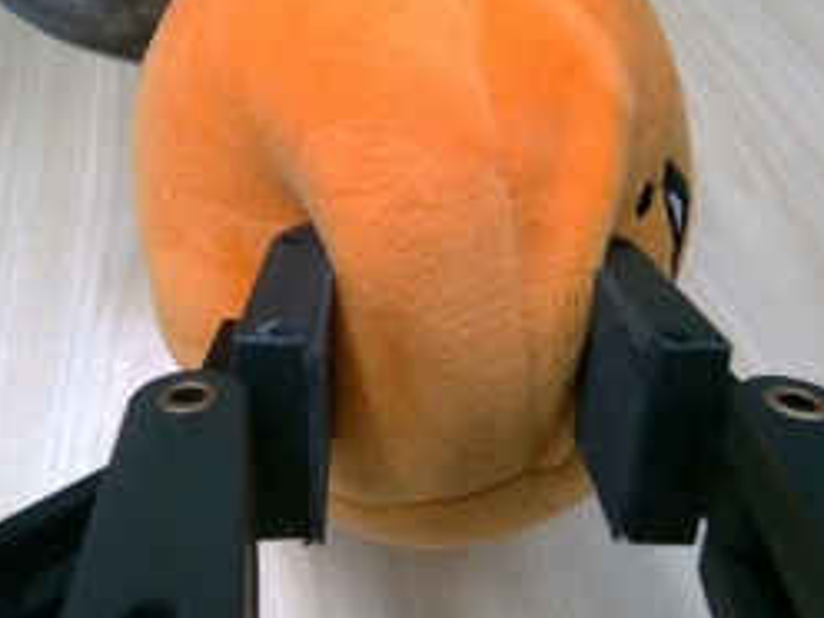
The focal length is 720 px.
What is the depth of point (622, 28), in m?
0.096
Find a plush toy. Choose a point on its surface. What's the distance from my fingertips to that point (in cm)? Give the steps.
Where the fingertips would meet: pixel (432, 268), depth ≈ 11.2 cm
Plush toy: pixel (413, 81), depth ≈ 8.4 cm
Ahead = object depth - fingertip depth = 8.4 - 11.2 = -2.8 cm
Right of the fingertips ≈ -0.4 cm
Down from the fingertips ≈ -2.3 cm
Straight-line distance = √(ahead² + right² + down²) = √((-2.8)² + (-0.4)² + (-2.3)²) = 3.6 cm
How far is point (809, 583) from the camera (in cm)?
5.1
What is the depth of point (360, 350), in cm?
8.8
